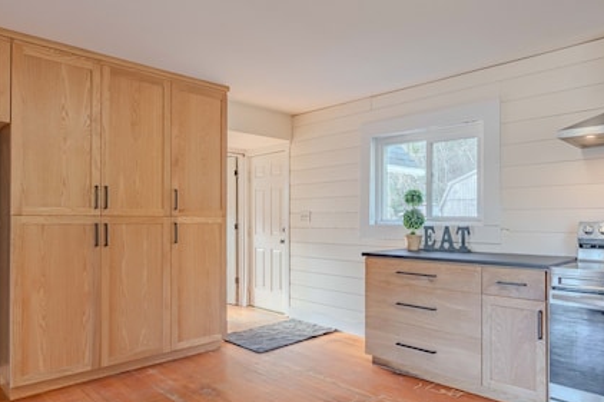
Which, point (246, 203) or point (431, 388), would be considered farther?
point (246, 203)

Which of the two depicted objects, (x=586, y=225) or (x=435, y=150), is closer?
(x=586, y=225)

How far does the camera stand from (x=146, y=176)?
3566 millimetres

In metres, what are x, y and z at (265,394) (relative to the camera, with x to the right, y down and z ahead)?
(-0.23, 1.29, 2.89)

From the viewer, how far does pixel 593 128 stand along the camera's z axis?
89.4 inches

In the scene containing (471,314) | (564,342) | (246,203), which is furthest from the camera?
(246,203)

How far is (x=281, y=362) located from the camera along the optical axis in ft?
11.5

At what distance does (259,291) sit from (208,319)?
5.59 ft

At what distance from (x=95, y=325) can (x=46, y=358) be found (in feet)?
1.09

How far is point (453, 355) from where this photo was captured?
9.08ft

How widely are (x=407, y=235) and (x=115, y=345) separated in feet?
7.89

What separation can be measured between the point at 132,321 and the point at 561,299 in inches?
119

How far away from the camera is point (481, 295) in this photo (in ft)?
8.64

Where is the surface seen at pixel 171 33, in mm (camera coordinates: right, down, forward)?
(-830, -1087, 2969)

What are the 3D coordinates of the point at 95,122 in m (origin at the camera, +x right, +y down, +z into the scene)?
(-1.47, -0.56, 3.35)

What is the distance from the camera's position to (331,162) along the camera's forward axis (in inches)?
180

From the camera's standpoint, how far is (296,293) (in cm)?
491

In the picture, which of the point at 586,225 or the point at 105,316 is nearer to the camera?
the point at 586,225

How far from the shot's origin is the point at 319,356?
361cm

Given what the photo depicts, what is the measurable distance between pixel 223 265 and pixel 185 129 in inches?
48.5

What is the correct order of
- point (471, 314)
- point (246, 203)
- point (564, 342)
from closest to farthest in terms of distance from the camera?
point (564, 342), point (471, 314), point (246, 203)

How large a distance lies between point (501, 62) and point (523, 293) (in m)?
1.78

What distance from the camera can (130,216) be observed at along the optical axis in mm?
3470
